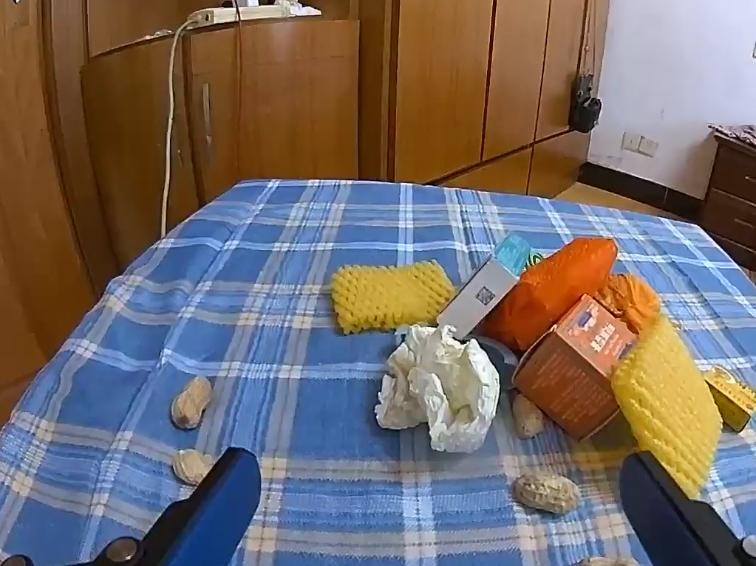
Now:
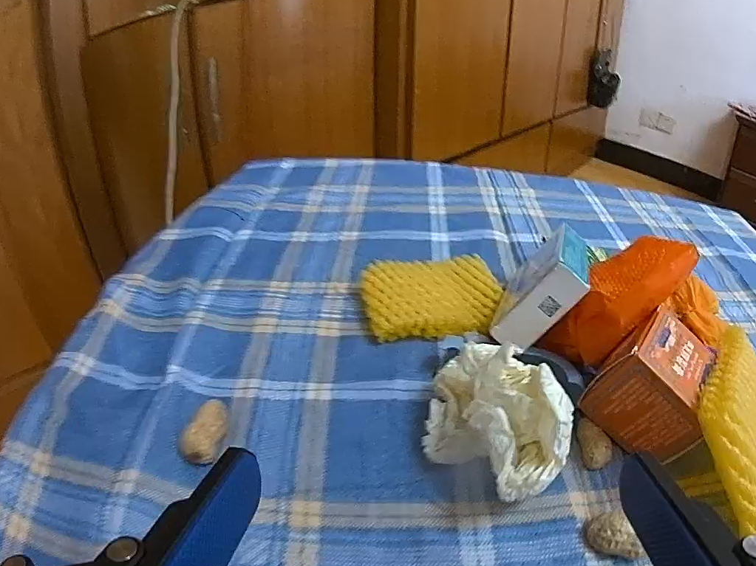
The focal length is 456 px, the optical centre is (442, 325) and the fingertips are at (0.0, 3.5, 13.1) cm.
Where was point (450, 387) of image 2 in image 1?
[399, 365]
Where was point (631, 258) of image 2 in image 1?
[560, 254]
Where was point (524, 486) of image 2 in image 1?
[452, 438]
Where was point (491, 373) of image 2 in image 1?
[429, 348]
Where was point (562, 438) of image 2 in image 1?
[486, 399]
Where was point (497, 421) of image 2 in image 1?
[432, 385]
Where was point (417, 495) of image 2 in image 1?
[368, 455]
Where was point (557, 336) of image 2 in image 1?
[496, 325]
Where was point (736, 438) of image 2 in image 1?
[645, 401]
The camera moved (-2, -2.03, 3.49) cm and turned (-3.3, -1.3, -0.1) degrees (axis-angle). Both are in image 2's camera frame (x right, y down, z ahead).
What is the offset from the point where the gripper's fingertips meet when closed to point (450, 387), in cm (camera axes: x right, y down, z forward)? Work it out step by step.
In image 1: (399, 365)
Lens distortion: small
Without the rotation = (399, 365) rotated by (3.3, 1.3, 0.1) degrees = (410, 339)
Parallax in y = 339 − 387 = -48 px
Pixels from centre = 339 − 325 = 14 px
Depth = (focal length × move down − pixels from centre × move ahead) / parallax = (456 × (-2.03) − 14 × 3.49) / (-48) = (-925.68 − 48.86) / (-48) = -974.54 / (-48) = 20.3 cm
Right of the camera = (x − centre x) × depth / focal length = (450 − 442) × 20.3 / 456 = 0.4 cm
Down from the camera = (y − centre y) × depth / focal length = (387 − 325) × 20.3 / 456 = 2.8 cm
Offset = (right, down, depth) − fingertips = (0.4, 2.8, 20.3) − (0.0, 3.5, 13.1) = (0.4, -0.7, 7.2) cm
Between the fingers? no
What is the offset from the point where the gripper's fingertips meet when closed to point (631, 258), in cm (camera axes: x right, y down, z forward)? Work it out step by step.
In image 1: (560, 254)
Lens distortion: too large to triangulate
Depth by eye ≈ 20.4 cm
Right of the camera ≈ 9.1 cm
Down from the camera ≈ -3.2 cm
Offset = (right, down, depth) − fingertips = (9.1, -3.2, 20.4) − (0.0, 3.5, 13.1) = (9.1, -6.7, 7.3) cm
Between the fingers? no
